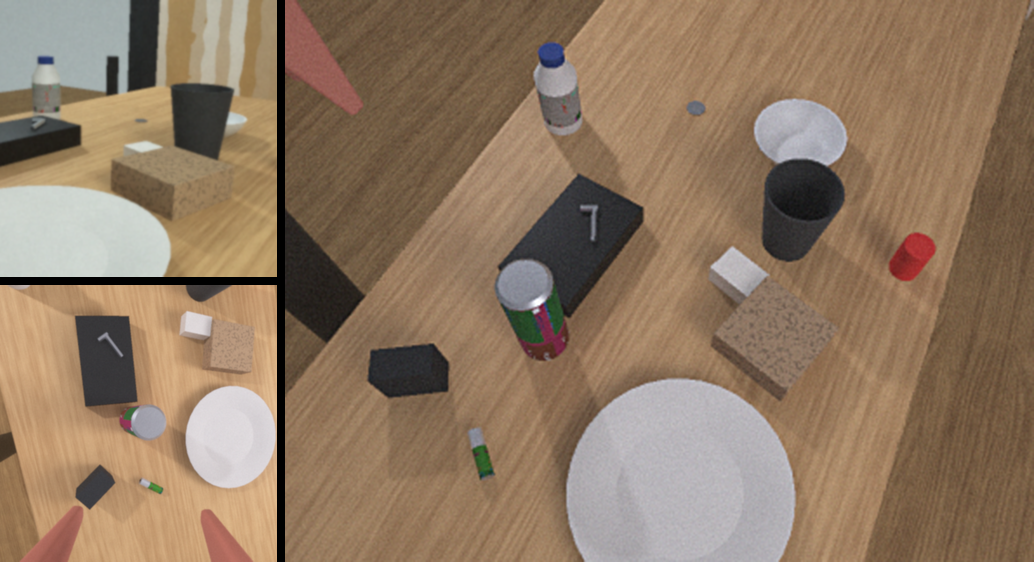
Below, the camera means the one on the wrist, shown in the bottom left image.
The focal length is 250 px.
the hex key at pixel [111, 343] ↔ the plate at pixel [230, 437] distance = 12.4 in
farthest of the plate at pixel [230, 437] and the box at pixel [94, 487] = the plate
estimated depth of the battery at pixel [151, 485] = 19.5 in
farther one between the can at pixel [143, 421] and the surface at [35, 387] = the surface at [35, 387]
